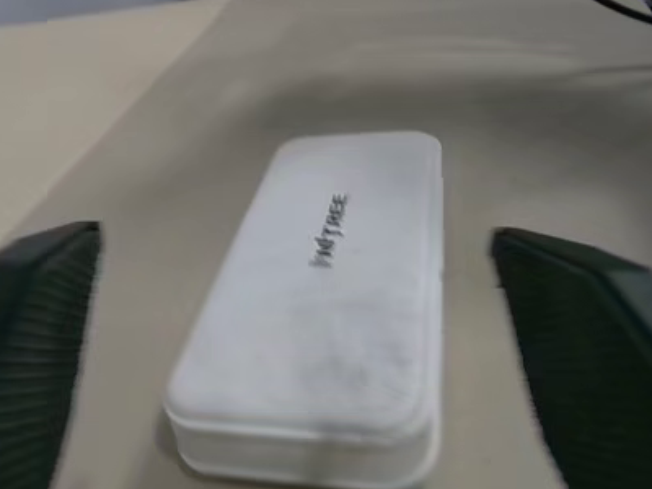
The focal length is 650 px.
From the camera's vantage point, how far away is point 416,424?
190 mm

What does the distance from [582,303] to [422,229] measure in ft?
0.60

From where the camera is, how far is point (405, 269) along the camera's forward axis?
0.801 feet

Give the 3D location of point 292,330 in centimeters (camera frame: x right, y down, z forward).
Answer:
(-1.2, 2.9, 22.3)

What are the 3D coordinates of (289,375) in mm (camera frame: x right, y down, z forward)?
(-12, 41, 206)

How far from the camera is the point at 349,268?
9.76 inches

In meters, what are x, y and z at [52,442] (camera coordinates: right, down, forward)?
(-0.033, 0.024, 0.076)

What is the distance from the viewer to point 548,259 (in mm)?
88

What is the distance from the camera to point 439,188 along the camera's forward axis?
29.0cm

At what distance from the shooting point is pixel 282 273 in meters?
0.25

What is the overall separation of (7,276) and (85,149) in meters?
0.42

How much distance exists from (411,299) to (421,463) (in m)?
0.06

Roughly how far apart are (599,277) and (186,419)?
0.15 meters

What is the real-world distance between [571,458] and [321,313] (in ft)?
0.49

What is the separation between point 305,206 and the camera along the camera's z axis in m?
0.28

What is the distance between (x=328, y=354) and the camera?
21.2 cm

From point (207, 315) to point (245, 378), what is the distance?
36 mm

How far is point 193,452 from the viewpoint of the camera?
0.20m
